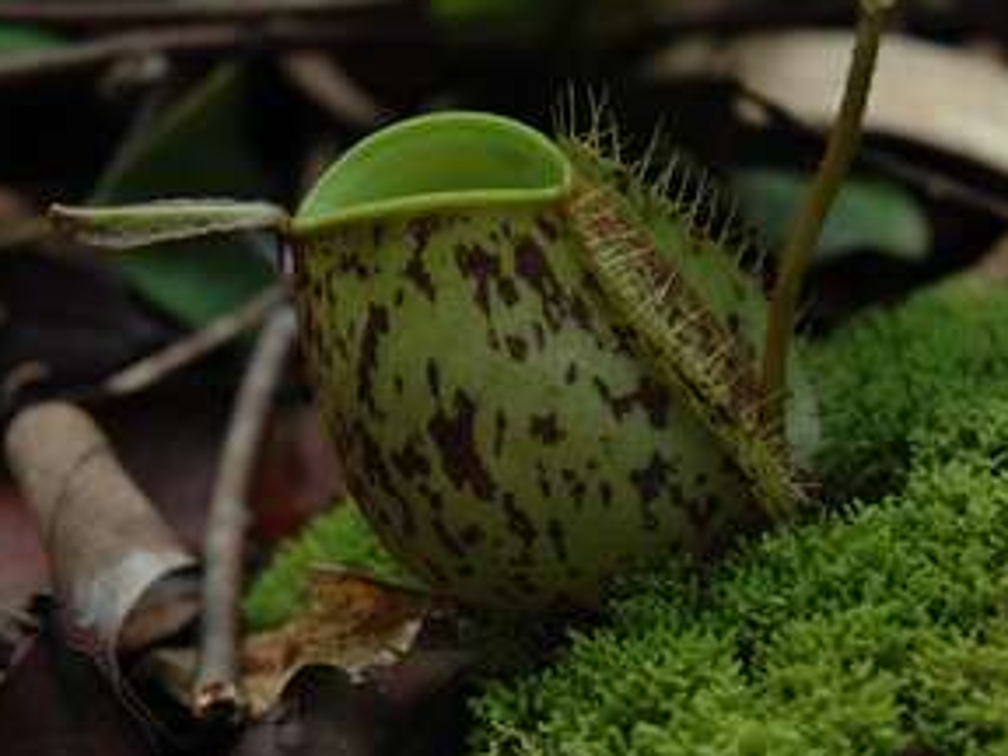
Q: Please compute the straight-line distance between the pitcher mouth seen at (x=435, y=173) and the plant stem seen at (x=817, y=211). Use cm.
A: Estimated: 5.3 cm.
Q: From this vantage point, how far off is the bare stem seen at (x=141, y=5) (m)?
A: It's roughly 0.590 m from the lens.
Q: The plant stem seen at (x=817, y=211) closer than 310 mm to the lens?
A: no
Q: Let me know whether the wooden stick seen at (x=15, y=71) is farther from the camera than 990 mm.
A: no
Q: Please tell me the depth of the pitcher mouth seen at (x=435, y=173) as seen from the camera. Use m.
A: About 0.430 m from the camera.
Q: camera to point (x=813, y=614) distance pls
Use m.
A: Point (x=813, y=614) sits about 0.425 m away.
